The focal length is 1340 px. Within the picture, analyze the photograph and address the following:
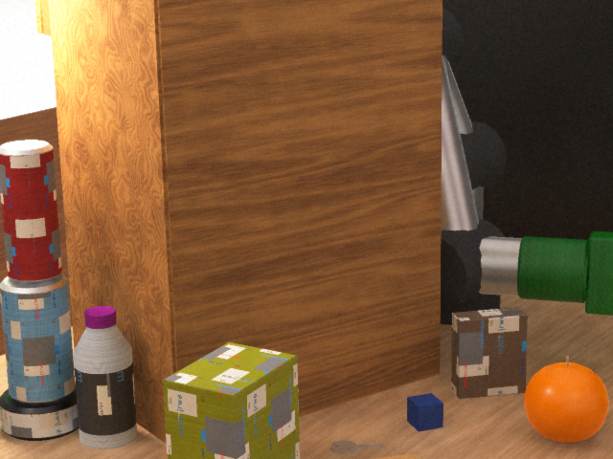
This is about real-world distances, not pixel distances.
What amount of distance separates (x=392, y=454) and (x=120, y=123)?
0.410 m

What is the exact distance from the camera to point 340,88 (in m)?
1.315

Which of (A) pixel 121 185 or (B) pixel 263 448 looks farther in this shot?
(A) pixel 121 185

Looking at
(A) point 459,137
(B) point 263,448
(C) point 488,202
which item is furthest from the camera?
(C) point 488,202

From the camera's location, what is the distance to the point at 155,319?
50.78 inches

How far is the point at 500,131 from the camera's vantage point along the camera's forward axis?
1.917m

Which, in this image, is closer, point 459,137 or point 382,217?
point 382,217

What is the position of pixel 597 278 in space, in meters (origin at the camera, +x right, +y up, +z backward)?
(0.315, -0.054, -1.457)

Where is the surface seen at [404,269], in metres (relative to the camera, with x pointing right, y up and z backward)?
(0.103, -0.042, -1.414)

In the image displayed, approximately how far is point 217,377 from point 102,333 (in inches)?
9.44

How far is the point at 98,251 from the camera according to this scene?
1.372m

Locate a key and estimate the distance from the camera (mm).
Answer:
[351, 447], 1295 mm

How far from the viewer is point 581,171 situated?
1.858m

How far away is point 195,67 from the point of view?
1.217 metres

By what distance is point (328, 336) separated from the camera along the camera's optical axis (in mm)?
1374

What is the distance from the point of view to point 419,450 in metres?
1.292

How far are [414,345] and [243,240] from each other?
26.3cm

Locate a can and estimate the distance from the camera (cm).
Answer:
(30,211), 128.4 cm

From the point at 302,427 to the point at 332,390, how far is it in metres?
0.064
